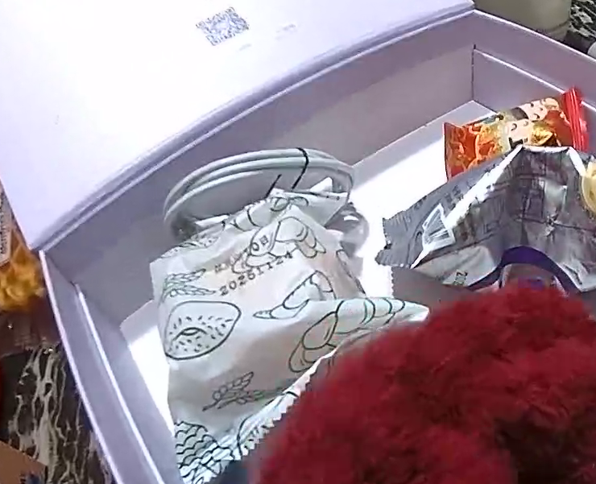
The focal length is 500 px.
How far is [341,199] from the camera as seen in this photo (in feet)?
0.597

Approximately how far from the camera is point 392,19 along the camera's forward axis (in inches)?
8.13

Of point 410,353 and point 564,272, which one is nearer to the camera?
point 410,353

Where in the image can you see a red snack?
(515, 138)

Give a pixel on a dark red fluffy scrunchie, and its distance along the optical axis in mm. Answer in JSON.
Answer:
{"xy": [444, 443], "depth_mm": 85}

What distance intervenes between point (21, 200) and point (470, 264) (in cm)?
16.9

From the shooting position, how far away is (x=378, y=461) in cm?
8.7

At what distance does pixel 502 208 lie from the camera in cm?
14.8

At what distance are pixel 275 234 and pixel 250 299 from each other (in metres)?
0.026

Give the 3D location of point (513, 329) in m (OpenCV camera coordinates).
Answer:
(0.045, 0.017, 0.096)

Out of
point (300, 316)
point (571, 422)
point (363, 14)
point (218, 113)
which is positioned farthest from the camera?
point (363, 14)

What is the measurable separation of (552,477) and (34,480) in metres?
0.186

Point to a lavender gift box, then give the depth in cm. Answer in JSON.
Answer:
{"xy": [97, 362], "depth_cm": 14.5}

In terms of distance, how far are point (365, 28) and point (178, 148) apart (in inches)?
3.77

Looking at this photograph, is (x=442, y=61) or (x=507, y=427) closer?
(x=507, y=427)

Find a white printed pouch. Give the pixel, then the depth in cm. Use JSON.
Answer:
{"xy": [250, 314], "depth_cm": 13.6}

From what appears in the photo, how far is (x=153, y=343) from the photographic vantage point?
0.191m

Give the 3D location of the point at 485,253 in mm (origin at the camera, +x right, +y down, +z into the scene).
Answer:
(61, 2, 153)

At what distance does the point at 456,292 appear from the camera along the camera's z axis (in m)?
0.173

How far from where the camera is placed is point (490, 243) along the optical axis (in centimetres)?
15.3

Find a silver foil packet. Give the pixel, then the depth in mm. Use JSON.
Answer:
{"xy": [509, 225], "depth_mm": 152}

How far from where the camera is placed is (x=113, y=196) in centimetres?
17.5
